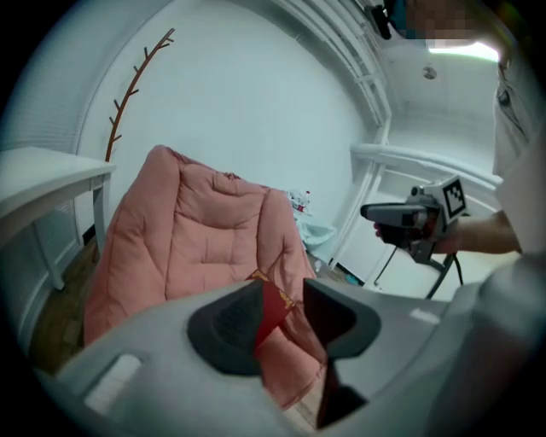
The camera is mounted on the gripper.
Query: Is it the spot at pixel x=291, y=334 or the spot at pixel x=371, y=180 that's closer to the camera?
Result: The spot at pixel x=291, y=334
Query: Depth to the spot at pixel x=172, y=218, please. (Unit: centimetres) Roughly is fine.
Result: 35cm
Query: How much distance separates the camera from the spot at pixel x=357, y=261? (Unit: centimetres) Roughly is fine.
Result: 198cm
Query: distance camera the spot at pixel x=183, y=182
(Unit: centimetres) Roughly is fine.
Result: 38cm
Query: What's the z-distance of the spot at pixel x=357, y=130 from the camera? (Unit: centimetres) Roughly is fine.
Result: 171cm
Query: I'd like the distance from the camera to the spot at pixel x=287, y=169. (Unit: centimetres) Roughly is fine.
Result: 137cm
